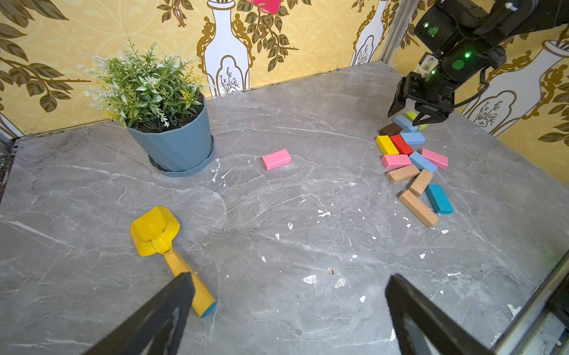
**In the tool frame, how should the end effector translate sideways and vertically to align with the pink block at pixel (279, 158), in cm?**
1.4 cm to the left / 8.8 cm down

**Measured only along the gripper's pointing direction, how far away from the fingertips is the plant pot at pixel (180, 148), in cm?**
26.2 cm

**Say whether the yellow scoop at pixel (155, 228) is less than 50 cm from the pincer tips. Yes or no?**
Yes

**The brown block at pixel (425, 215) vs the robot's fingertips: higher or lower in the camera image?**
Higher

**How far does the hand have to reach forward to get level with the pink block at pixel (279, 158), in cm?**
34.4 cm

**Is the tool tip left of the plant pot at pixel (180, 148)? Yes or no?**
No

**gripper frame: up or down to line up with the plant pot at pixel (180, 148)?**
Down

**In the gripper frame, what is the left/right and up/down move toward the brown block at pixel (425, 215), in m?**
0.270 m to the right / 0.157 m down

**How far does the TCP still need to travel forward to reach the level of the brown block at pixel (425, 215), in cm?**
24.4 cm

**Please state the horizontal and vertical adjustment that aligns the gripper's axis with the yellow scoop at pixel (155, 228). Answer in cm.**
21.2 cm to the left / 13.5 cm down

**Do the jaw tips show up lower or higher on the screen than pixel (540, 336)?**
Higher

